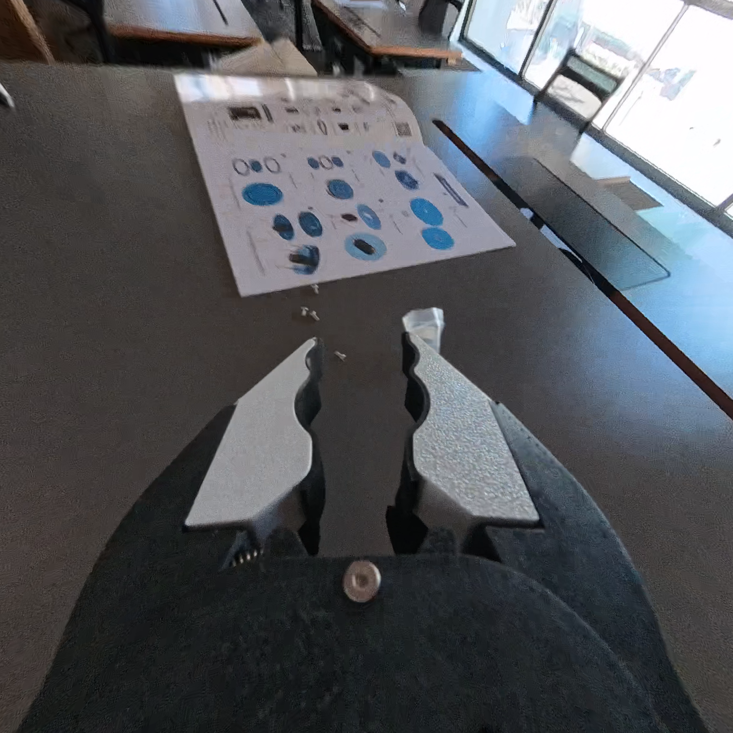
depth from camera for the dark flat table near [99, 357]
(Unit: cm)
It's 19.8 cm away.

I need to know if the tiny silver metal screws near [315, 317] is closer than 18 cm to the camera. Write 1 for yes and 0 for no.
0

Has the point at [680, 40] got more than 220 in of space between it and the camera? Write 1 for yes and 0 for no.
0

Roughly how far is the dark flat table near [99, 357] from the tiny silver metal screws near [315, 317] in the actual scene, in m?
Looks like 0.142 m.

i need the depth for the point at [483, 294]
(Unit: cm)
28.4 cm, roughly.

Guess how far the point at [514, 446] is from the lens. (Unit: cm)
Approximately 7.9 cm.

